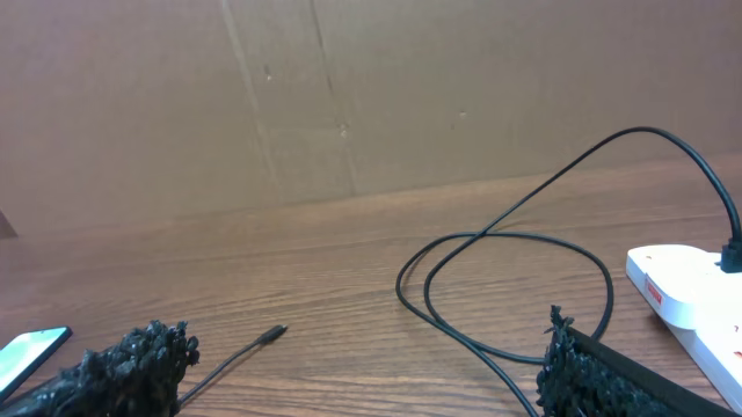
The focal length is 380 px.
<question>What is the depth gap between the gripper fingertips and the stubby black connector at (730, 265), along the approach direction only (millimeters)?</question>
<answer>160</answer>
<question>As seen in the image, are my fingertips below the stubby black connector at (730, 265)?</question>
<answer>yes</answer>
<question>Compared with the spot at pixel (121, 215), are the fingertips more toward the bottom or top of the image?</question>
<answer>bottom</answer>
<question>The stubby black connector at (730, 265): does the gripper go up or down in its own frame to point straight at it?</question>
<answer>down</answer>
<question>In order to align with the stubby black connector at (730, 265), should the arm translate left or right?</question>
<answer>right</answer>
